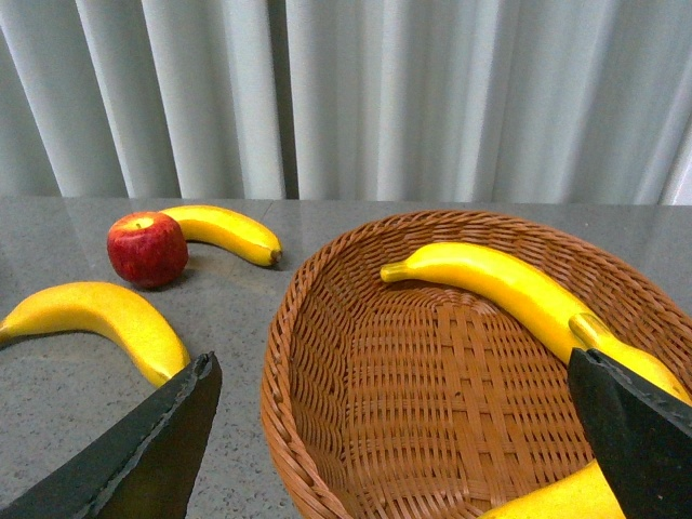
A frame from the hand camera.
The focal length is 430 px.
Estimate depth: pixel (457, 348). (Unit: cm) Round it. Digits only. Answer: 32
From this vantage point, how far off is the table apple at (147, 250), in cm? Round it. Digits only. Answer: 38
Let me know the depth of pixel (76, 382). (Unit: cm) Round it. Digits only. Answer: 31
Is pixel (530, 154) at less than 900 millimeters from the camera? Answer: yes
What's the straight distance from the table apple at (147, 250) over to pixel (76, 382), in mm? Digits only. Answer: 125
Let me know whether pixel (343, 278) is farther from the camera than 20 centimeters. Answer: yes
